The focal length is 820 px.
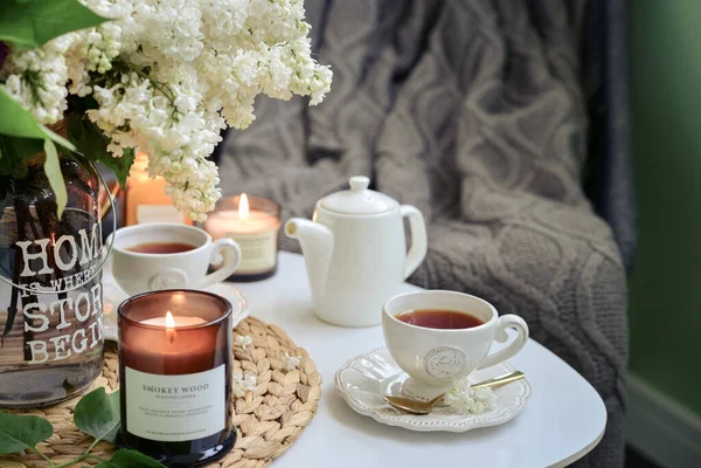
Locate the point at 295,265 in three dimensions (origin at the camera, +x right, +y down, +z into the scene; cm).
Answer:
(-8, 5, 121)

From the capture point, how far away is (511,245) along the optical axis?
1483 millimetres

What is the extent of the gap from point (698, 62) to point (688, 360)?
2.04 feet

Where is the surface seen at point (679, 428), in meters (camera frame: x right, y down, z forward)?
(0.70, 0.41, 1.74)

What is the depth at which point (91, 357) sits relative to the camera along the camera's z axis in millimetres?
768

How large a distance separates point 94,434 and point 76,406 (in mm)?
27

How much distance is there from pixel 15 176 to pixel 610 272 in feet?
3.44

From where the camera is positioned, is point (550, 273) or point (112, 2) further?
point (550, 273)

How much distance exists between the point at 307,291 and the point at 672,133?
105cm

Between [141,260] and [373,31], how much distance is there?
114 centimetres

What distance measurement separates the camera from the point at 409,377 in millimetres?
803

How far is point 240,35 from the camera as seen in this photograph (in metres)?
0.60

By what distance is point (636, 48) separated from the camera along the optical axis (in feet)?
6.13

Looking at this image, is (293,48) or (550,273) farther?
(550,273)

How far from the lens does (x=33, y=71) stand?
0.50 m

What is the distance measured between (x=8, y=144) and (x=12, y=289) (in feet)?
0.53

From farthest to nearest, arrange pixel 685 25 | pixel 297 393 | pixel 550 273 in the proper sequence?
pixel 685 25 > pixel 550 273 > pixel 297 393

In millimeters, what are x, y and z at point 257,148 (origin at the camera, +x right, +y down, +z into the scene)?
(-205, -189, 1804)

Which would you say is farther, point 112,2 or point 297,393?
point 297,393

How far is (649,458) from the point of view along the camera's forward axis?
5.99ft

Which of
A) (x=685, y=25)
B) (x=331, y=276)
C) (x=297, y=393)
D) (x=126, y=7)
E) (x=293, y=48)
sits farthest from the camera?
(x=685, y=25)

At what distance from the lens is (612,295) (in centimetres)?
137

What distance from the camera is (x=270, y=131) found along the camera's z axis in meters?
1.83
